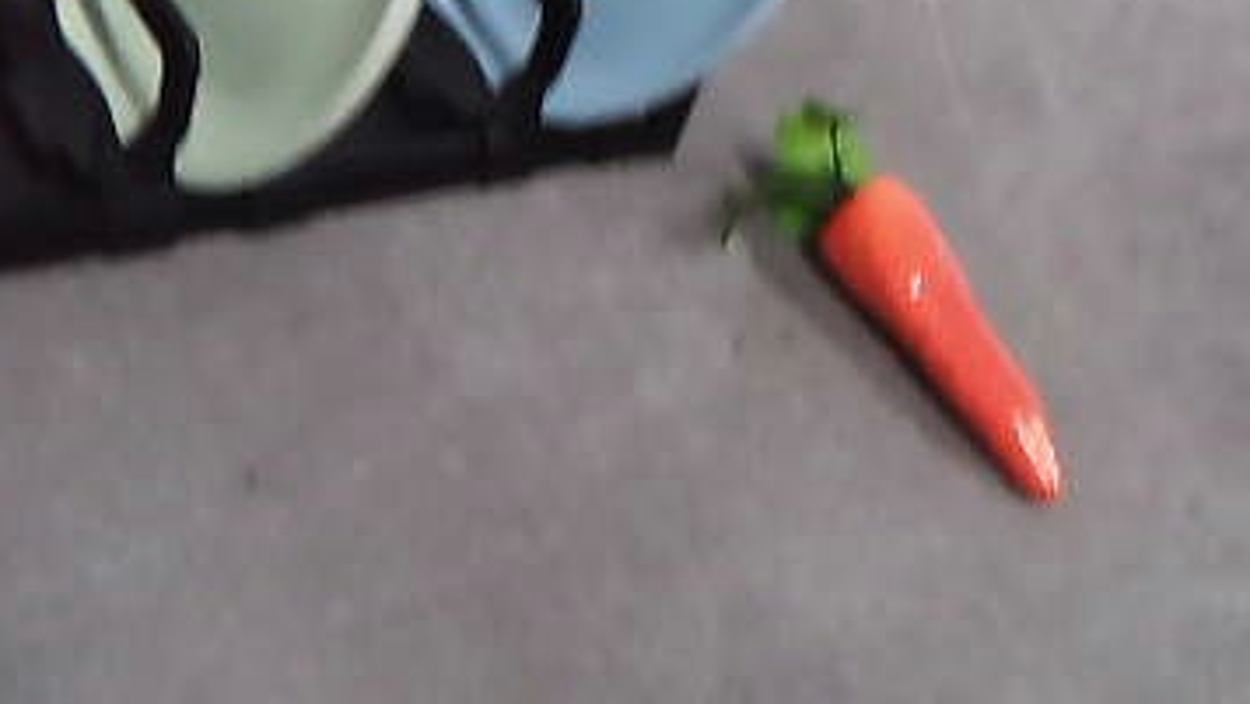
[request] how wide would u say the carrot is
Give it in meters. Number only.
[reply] 0.037
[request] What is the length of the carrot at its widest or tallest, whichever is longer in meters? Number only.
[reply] 0.153
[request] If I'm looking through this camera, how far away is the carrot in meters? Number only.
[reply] 0.590
